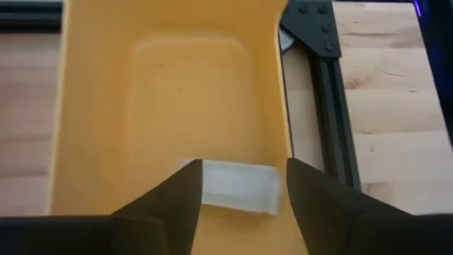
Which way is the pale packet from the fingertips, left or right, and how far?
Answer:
Probably 2 millimeters left.
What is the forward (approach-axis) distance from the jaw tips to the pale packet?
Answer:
36 millimeters ahead.
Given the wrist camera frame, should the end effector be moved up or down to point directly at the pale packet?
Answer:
Looks like down.
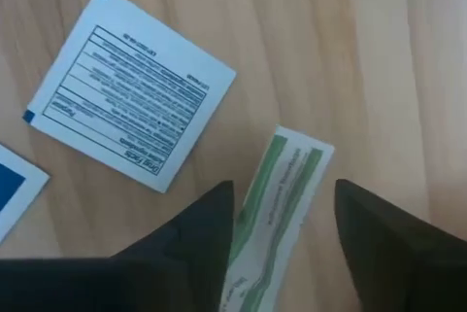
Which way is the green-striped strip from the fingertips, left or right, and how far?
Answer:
Probably 3 millimeters left.
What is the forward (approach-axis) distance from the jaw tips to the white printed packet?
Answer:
5 millimeters ahead.
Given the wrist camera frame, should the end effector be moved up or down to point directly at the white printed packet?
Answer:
Looks like up.
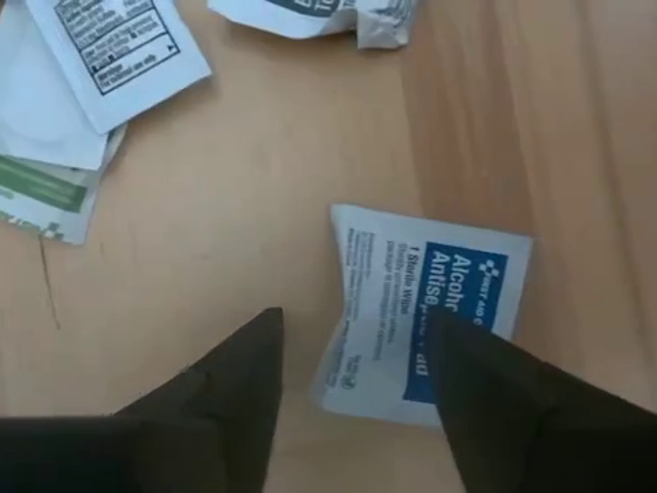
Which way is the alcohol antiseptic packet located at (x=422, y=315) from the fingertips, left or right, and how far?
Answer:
Probably 15 millimeters right.
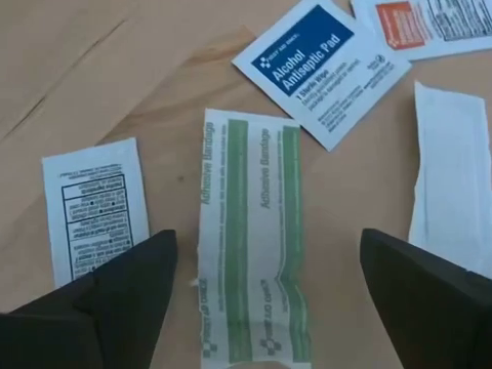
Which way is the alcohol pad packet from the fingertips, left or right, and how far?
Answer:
Probably 21 millimeters right.
